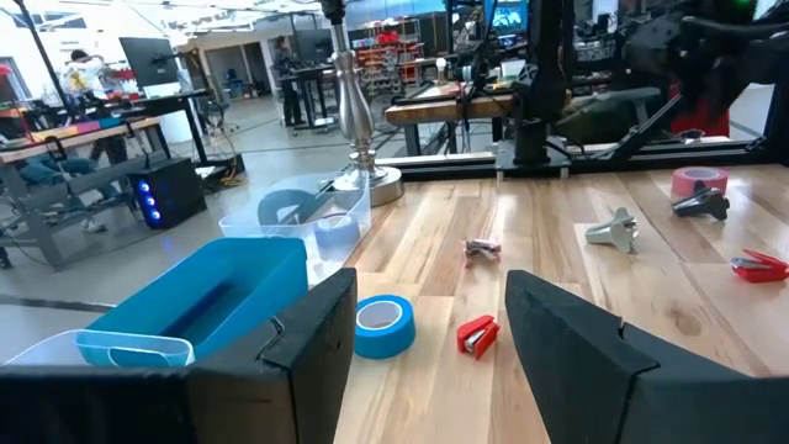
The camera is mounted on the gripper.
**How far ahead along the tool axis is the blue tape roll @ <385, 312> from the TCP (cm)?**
approximately 23.2cm

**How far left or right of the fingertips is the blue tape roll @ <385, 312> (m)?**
left: 0.023m

